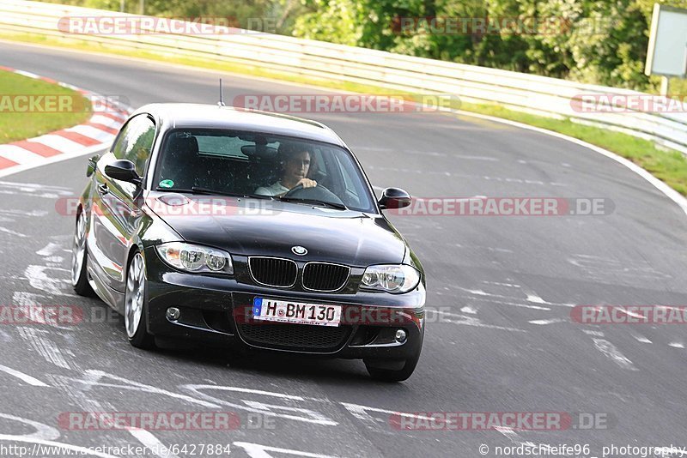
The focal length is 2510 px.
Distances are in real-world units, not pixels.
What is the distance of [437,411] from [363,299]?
3.26 feet

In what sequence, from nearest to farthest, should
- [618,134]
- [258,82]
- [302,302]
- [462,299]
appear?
[302,302] → [462,299] → [618,134] → [258,82]

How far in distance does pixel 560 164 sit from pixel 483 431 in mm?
28878

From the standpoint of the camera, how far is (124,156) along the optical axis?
18.9m

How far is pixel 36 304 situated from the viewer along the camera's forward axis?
57.7 ft

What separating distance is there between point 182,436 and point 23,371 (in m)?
2.07

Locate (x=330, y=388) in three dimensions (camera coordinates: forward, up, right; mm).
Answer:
(14820, -940, -79)

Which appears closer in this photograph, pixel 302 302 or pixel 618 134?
pixel 302 302

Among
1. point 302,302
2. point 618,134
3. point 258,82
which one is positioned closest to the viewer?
point 302,302

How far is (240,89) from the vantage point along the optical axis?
5675 cm

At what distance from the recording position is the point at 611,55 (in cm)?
7887

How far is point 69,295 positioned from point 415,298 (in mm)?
3945

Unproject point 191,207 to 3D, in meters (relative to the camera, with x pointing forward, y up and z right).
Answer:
(15.97, 0.14, -0.96)

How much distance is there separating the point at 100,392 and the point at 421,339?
3.01 meters

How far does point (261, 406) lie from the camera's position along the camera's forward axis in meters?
13.5

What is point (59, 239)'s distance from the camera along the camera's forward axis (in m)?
23.0

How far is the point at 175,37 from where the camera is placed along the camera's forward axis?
72500 mm

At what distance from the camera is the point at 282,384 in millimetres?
14648

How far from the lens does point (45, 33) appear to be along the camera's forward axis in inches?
3054

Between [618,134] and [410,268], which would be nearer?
[410,268]

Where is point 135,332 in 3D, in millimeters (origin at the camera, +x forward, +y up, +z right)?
(15445, -636, -1281)

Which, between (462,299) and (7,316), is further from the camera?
(462,299)

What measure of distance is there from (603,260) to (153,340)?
12.7m
